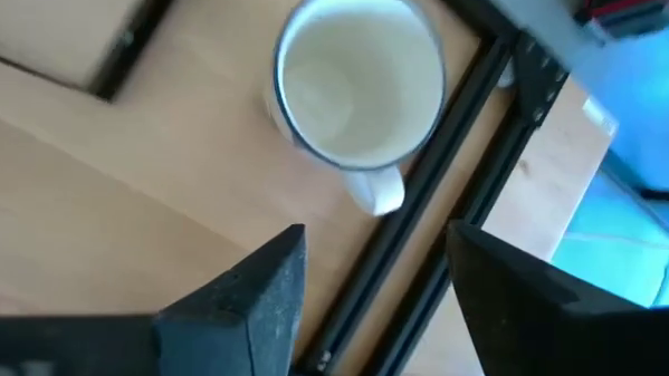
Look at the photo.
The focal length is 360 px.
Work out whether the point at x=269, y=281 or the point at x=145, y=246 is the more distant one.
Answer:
Between the point at x=269, y=281 and the point at x=145, y=246, the one lying at greater depth is the point at x=145, y=246.
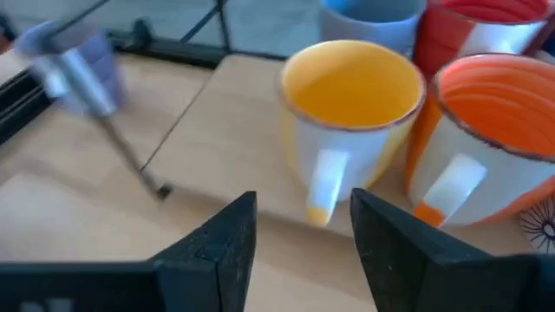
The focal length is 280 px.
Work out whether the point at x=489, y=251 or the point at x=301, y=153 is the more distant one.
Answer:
Between the point at x=489, y=251 and the point at x=301, y=153, the one lying at greater depth is the point at x=489, y=251.
